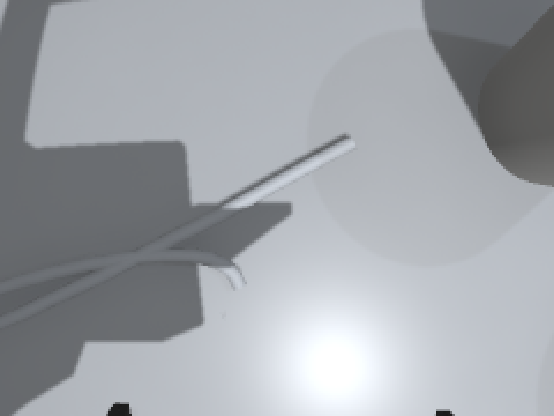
Q1. What's the depth of point column 17, row 396 in this frame?
A1. 9 inches

Q2. In this picture, how far from the camera is point column 294, row 317?
A2. 9 inches

Q3. Could you estimate how far point column 317, row 26 is from the camera?
A3. 9 inches

Q4. Using depth, how far is point column 17, row 396 from point column 294, row 317?
A4. 5 inches

Q5. Tell me the distance between the camera and point column 349, row 391.
A5. 9 inches

Q6. Checking: how far is point column 317, row 26 from point column 349, row 391?
A6. 6 inches

